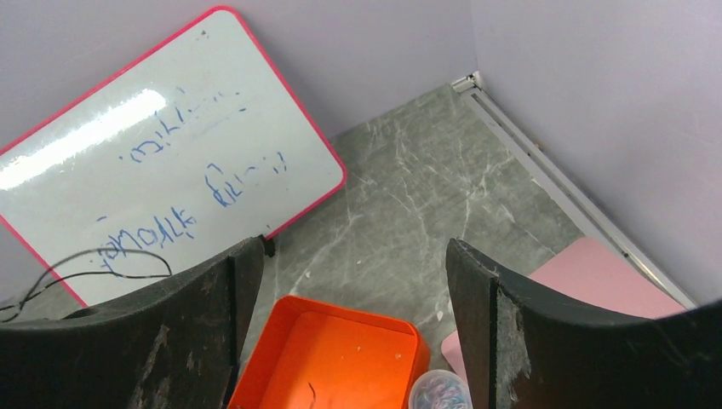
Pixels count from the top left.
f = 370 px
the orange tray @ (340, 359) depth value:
17.1 in.
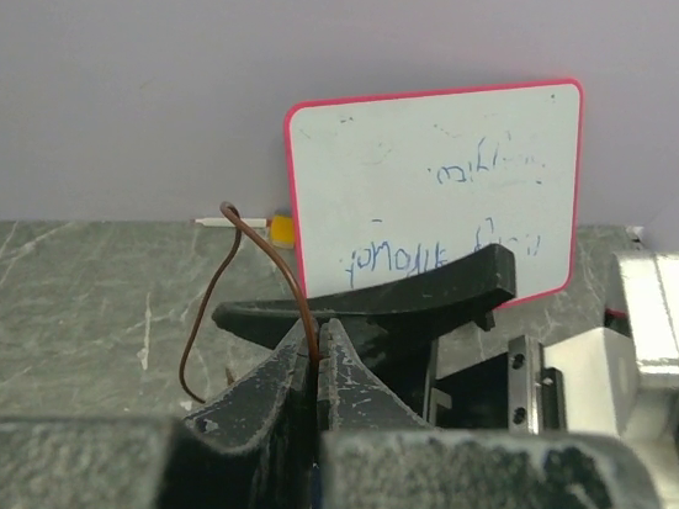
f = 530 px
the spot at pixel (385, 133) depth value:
23.7 in.
